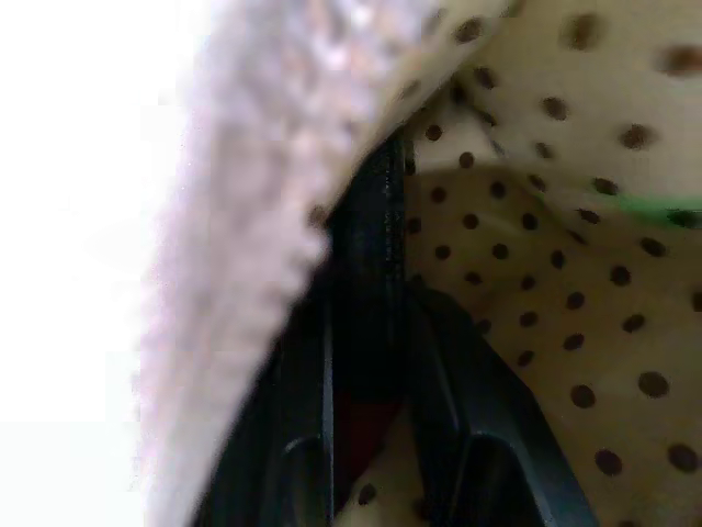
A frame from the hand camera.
| the slim black marker at (371, 248) observed depth | 8.1 centimeters. |
| the spot at (666, 469) observed depth | 6.9 centimeters. |
| the spot at (502, 232) observed depth | 9.8 centimeters. |
| the spot at (501, 424) observed depth | 6.0 centimeters. |
